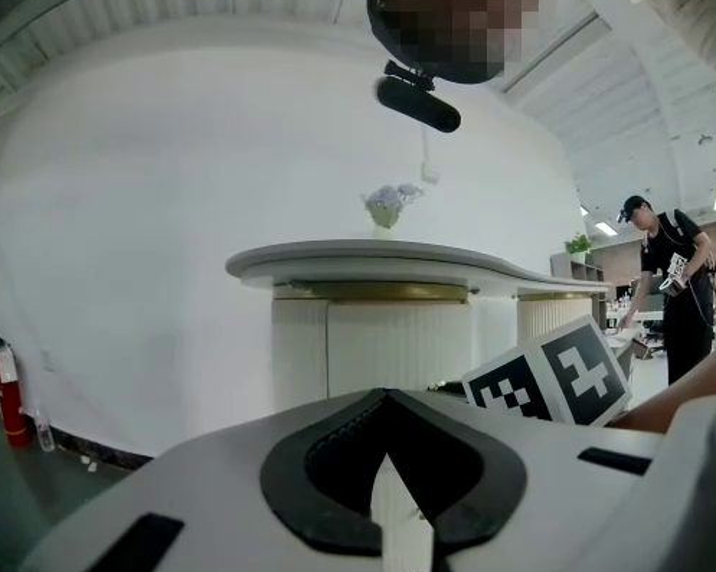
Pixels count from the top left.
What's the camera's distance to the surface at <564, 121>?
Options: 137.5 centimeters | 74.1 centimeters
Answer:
137.5 centimeters
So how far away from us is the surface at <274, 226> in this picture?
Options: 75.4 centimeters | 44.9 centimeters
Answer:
75.4 centimeters
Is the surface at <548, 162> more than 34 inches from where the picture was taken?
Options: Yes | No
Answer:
Yes
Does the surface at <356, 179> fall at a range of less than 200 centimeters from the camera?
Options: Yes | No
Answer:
Yes
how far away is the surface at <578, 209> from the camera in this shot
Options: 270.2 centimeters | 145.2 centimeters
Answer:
145.2 centimeters
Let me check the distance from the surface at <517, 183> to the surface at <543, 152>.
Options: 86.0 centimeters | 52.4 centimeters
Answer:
86.0 centimeters
